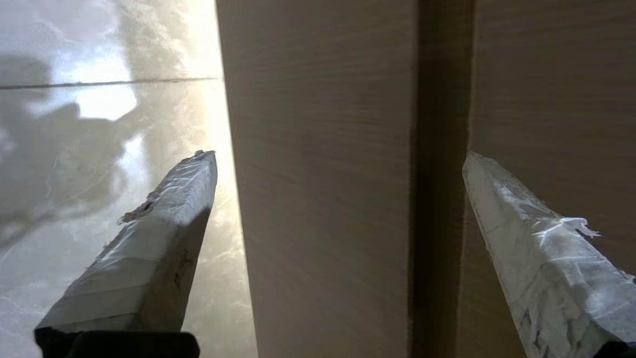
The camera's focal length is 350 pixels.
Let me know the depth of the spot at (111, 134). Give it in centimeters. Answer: The spot at (111, 134) sits about 46.3 cm away.
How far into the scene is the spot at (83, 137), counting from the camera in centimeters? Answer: Approximately 44.6 cm.
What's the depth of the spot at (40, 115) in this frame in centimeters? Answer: 41.8 cm, roughly.
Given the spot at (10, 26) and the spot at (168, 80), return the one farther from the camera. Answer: The spot at (168, 80), I'd say.
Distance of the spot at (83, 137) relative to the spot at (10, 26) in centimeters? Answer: Close to 13.7 cm.
